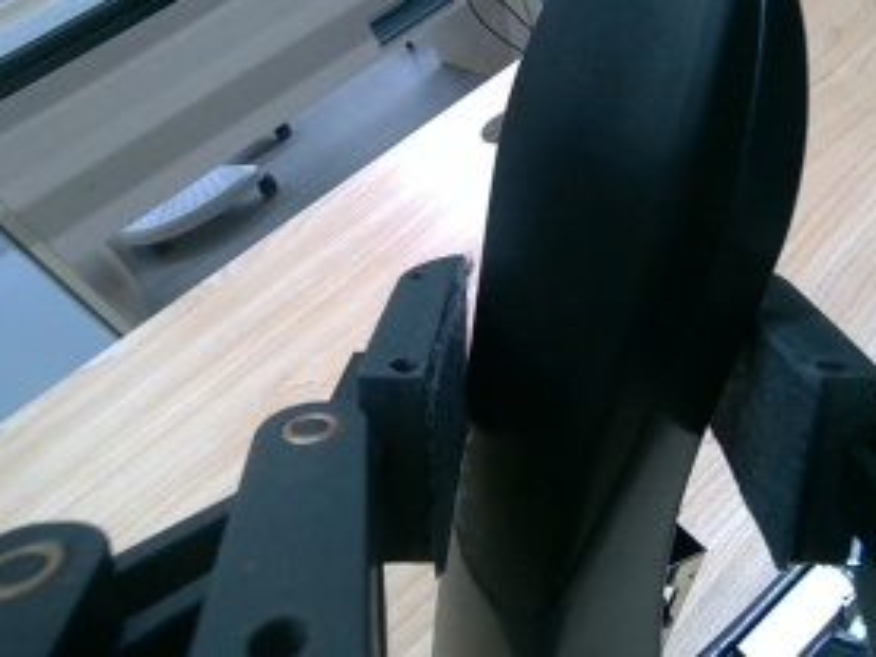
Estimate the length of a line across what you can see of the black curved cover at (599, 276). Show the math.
Actual size ≈ 3.5 cm
Edges: (482, 259), (755, 300)
Size in pixels = √((755 − 482)² + (300 − 259)²) = 276 px
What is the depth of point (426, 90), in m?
2.083
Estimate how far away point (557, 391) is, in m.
0.084
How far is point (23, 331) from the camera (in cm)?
127.9
